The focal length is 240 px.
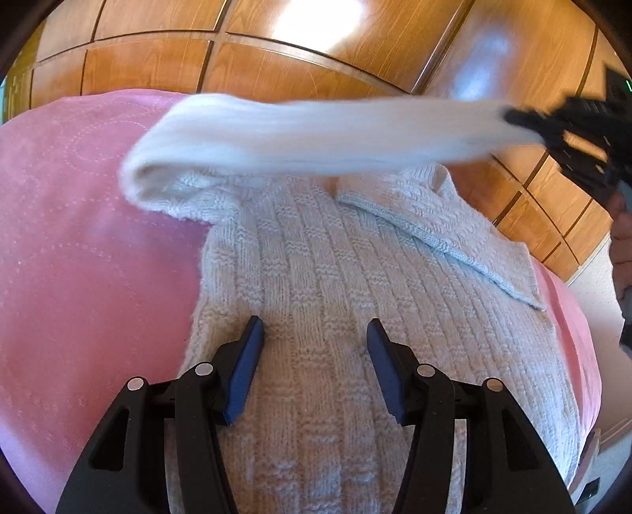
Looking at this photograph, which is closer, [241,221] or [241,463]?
[241,463]

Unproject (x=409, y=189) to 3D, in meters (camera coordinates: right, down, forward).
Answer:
(0.110, -0.085, 0.260)

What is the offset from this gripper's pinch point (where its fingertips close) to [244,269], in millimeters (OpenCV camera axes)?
(-38, -31, 0)

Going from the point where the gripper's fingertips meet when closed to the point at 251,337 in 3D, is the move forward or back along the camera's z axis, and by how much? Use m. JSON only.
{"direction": "back", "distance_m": 0.036}

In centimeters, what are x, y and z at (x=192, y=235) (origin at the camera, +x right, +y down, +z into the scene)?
(-6.7, -1.5, 12.2)

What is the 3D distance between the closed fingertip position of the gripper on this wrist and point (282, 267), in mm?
40

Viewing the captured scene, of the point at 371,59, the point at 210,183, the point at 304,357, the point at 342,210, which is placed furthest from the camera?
the point at 371,59

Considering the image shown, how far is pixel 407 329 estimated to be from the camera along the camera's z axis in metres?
0.14

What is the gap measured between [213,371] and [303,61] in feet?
1.45

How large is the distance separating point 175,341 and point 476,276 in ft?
0.86

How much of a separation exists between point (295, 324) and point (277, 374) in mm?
29

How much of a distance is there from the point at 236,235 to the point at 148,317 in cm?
7.6

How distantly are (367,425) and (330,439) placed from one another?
0.77 inches

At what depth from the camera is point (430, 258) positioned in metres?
0.20

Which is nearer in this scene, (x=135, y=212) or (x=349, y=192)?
(x=135, y=212)

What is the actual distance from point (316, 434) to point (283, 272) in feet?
0.30

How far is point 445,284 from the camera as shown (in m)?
0.19

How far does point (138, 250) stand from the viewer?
9.7 centimetres

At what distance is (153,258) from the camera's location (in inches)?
3.92

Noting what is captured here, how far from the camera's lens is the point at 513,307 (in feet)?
0.69

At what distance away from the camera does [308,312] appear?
0.13 metres

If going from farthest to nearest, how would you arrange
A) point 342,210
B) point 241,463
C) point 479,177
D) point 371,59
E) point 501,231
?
point 501,231 > point 479,177 > point 371,59 > point 342,210 > point 241,463

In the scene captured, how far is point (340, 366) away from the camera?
11.2 centimetres

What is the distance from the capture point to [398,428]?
0.304 feet

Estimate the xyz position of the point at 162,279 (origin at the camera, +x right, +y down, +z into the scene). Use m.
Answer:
(-0.069, 0.007, 0.095)

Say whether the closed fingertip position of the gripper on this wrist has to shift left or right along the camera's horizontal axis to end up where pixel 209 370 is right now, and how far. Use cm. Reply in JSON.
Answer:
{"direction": "left", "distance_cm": 3.5}

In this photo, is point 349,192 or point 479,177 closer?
point 349,192
